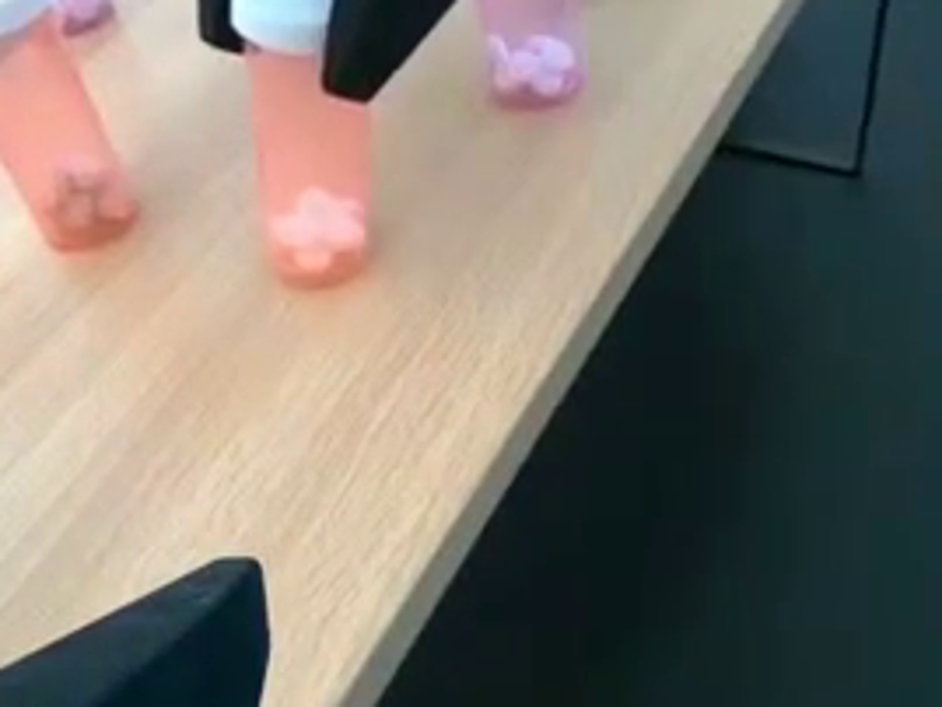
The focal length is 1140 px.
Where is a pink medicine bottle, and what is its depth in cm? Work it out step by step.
Location: (316, 141)
Opposite edges: (254, 125), (369, 109)
Apparent span = sqrt((369 - 254)^2 + (125 - 109)^2) = 116 px
Actual span ≈ 2.2 cm
Depth = focal length * actual span / apparent span = 1140 * 2.2 / 116 = 21.6 cm
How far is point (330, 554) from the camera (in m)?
0.194
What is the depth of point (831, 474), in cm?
37.6
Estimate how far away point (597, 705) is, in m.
0.331
